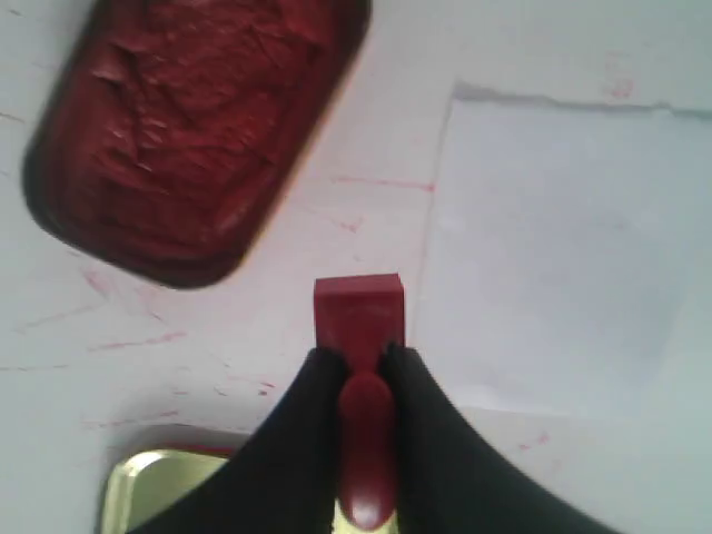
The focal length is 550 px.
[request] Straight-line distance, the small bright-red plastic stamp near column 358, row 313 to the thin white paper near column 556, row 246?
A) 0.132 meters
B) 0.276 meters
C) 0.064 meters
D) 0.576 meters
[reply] A
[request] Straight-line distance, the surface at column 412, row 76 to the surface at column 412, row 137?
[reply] 0.023 meters
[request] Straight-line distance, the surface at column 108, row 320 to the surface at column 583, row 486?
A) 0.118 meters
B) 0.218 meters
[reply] B
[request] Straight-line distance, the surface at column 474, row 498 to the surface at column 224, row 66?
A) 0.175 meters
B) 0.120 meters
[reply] A
